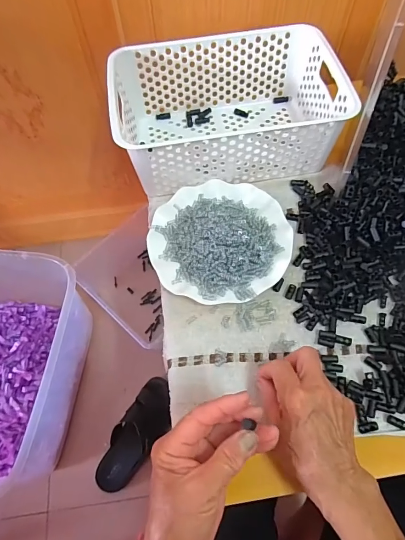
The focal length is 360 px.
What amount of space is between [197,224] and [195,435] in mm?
252

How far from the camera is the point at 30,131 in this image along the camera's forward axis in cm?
73.0

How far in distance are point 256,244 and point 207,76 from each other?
304 millimetres

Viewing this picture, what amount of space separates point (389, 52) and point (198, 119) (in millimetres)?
317

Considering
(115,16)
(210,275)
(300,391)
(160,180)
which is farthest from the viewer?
(115,16)

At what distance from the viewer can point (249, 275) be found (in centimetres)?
44.4

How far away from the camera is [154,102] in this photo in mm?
587

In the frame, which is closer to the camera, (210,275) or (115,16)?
(210,275)

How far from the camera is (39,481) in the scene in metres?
0.793

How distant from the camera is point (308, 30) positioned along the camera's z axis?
1.700 feet

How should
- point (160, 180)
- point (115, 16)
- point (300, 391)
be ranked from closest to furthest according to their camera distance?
point (300, 391)
point (160, 180)
point (115, 16)

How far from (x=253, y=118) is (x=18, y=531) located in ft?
3.113

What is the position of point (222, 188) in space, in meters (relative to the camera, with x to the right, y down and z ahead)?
(0.029, -0.116, 0.511)

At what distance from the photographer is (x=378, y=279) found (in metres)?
0.448

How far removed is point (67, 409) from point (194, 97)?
71.2cm

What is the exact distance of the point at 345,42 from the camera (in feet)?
2.143

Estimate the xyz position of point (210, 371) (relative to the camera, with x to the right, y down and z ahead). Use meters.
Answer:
(0.009, 0.116, 0.412)

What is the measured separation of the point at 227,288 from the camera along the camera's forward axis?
0.438 meters

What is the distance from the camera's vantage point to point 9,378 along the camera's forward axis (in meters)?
0.812

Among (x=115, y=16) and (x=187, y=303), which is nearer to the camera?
(x=187, y=303)

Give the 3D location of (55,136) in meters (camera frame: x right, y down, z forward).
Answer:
(-0.308, -0.279, 0.755)

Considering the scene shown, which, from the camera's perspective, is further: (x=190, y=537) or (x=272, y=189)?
(x=272, y=189)

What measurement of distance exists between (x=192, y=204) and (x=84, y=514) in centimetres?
72.9
